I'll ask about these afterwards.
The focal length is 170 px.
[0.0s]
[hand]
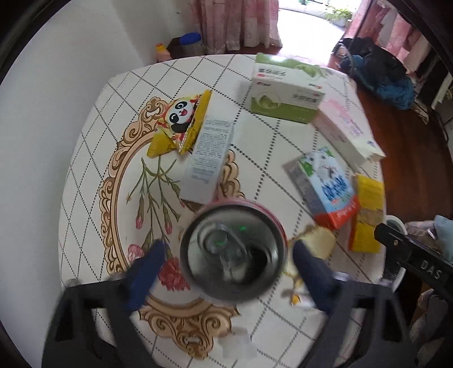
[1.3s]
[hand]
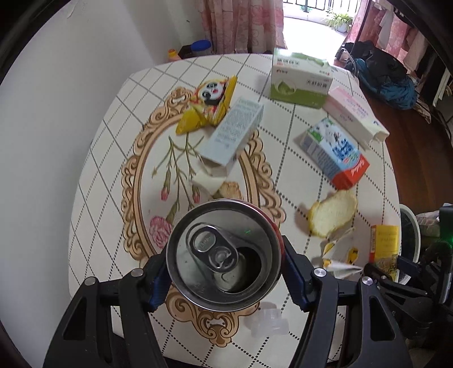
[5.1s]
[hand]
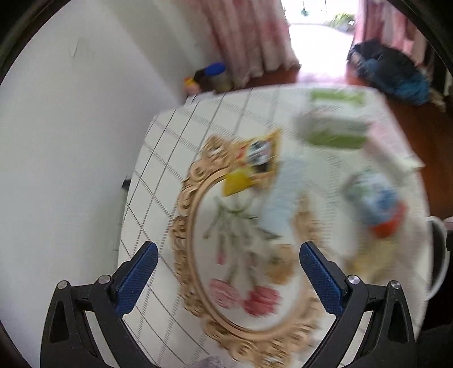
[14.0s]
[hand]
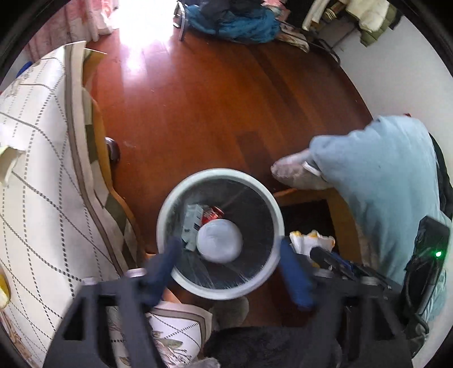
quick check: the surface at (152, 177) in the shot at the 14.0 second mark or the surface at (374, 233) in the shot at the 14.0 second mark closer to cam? I'd say the surface at (374, 233) in the shot at the 14.0 second mark.
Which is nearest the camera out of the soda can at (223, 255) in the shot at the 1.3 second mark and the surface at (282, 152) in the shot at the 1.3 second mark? It looks like the soda can at (223, 255) in the shot at the 1.3 second mark is nearer.
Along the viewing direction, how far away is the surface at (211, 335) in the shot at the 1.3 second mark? It's roughly 6.1 inches from the lens.
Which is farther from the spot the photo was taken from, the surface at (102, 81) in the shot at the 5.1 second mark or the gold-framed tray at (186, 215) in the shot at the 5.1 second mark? The more distant is the surface at (102, 81) in the shot at the 5.1 second mark.
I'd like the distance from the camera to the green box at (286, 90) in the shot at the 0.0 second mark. It's about 6.5 inches away.
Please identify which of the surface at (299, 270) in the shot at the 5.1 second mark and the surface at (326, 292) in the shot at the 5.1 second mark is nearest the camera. That's the surface at (326, 292) in the shot at the 5.1 second mark.
